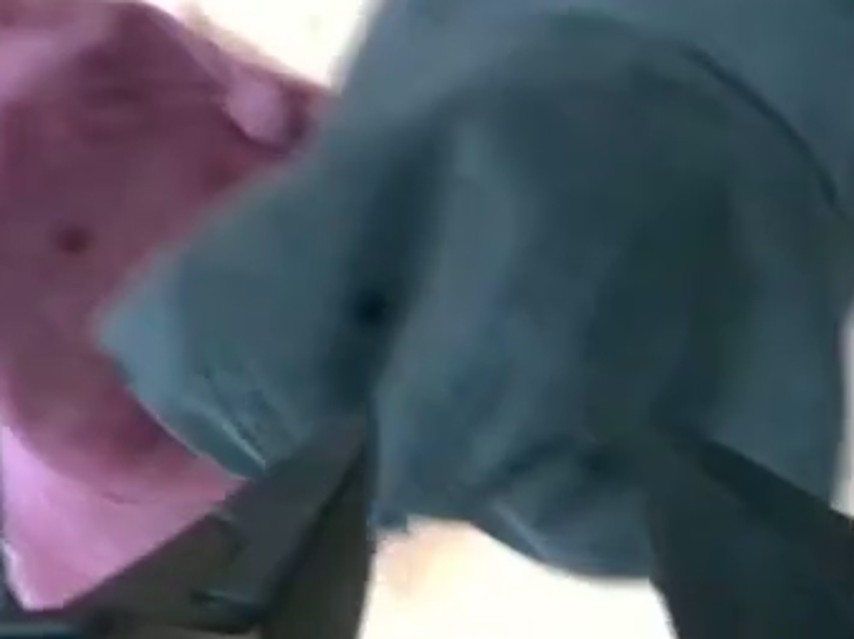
> Does the maroon hat at x=41, y=233 sit sideways between the grey hat at x=653, y=233 and the image's left edge?
yes
> To give the maroon hat at x=41, y=233 more sideways clearance from the grey hat at x=653, y=233, which way should the maroon hat at x=41, y=233 be slid in the image, right or left?
left
